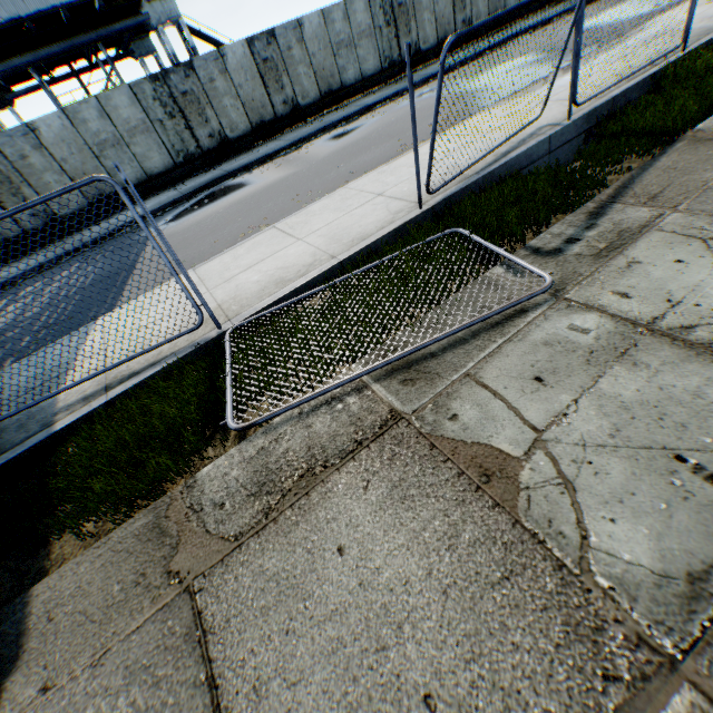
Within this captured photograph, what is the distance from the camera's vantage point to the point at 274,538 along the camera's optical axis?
2.60 m

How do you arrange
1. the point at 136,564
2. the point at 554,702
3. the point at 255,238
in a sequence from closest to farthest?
the point at 554,702
the point at 136,564
the point at 255,238

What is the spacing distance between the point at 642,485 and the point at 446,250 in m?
3.55

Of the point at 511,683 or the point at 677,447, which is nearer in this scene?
the point at 511,683

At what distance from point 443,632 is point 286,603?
0.98 meters

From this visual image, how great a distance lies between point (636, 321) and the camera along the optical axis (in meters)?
3.04

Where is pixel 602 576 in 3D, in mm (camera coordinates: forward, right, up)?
(1911, 1317, -1180)

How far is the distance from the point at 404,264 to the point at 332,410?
2.44m

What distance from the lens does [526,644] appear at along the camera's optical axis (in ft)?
5.93

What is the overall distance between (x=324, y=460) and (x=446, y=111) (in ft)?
39.7

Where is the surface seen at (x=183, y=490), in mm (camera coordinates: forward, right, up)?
(3172, -1541, -1194)

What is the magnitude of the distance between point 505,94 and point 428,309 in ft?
33.5

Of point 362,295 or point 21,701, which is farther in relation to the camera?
point 362,295

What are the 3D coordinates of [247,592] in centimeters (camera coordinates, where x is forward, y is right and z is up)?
(239, -73, -158)

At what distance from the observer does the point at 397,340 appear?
12.4 ft

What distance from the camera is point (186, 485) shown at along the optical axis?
126 inches

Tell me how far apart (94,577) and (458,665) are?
2776 millimetres

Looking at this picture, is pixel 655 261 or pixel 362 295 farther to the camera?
pixel 362 295

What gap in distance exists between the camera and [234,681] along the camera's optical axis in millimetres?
2059

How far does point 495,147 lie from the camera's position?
6.52m

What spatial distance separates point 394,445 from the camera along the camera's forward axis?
287 cm

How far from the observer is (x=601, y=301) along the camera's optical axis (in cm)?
332

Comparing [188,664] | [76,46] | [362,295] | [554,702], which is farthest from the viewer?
[76,46]
